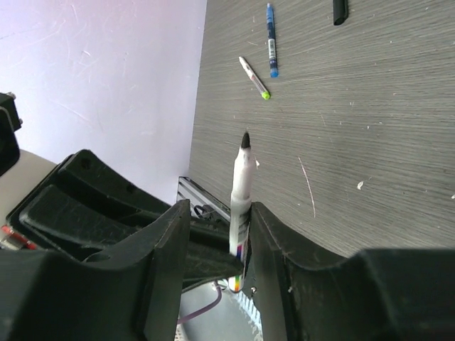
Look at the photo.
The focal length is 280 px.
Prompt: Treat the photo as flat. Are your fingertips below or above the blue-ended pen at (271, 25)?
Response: below

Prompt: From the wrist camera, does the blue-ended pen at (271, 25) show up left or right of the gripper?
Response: right

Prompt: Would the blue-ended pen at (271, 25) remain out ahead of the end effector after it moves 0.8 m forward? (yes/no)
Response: no

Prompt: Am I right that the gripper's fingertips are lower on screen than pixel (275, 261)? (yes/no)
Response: no

